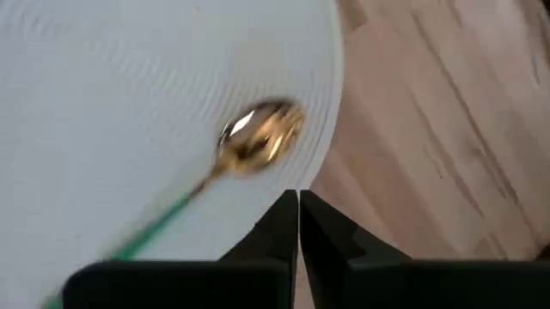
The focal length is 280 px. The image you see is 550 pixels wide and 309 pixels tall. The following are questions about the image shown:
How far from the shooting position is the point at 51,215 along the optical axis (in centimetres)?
16.9

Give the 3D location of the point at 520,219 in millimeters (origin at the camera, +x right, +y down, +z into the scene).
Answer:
(238, 61, 266)

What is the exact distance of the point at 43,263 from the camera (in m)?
0.167

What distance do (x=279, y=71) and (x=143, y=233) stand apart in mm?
147

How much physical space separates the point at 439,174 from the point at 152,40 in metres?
0.250

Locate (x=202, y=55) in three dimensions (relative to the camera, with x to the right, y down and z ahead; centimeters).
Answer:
(-4.9, -6.9, 19.1)

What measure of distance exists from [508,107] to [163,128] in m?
0.310

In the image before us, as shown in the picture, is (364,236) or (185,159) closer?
(364,236)

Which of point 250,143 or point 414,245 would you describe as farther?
point 414,245

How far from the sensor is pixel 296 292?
20.4cm

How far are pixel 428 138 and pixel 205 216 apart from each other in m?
0.195

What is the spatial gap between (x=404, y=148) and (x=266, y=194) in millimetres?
123

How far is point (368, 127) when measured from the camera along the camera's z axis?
0.737ft

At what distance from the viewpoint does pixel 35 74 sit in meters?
0.166

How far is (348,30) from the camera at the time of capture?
0.222 metres

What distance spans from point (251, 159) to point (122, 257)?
104 millimetres

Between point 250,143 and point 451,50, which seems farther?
point 451,50

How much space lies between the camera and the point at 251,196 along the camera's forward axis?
0.199m

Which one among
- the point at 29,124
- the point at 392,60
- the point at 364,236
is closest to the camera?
the point at 364,236

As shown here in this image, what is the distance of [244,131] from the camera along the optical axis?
19.5 cm

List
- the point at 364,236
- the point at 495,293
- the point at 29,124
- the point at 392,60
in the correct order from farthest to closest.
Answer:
the point at 392,60, the point at 29,124, the point at 364,236, the point at 495,293

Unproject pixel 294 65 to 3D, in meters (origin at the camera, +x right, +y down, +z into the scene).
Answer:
(0.016, -0.068, 0.209)

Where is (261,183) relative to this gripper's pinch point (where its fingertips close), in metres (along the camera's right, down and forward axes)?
(-0.019, 0.001, 0.091)

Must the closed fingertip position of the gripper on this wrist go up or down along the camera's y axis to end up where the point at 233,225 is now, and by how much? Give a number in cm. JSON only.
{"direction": "down", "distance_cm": 3.0}

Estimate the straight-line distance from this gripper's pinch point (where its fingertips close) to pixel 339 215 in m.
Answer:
0.031

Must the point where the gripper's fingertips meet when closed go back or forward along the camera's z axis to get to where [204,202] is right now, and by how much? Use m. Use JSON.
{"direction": "forward", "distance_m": 0.082}

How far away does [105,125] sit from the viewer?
0.175 metres
